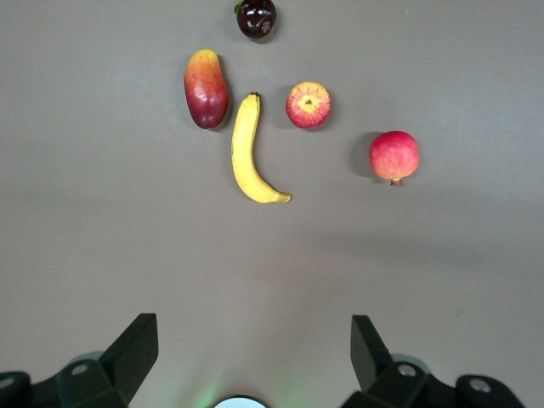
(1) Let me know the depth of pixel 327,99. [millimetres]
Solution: Close to 492 millimetres.
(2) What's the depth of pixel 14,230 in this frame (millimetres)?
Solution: Approximately 638 millimetres.
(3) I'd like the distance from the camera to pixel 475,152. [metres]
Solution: Its depth is about 0.552 metres.
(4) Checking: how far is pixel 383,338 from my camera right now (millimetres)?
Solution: Looks like 641 millimetres.
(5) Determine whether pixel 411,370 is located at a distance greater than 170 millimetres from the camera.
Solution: No.
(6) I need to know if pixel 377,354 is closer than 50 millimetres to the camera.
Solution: No.
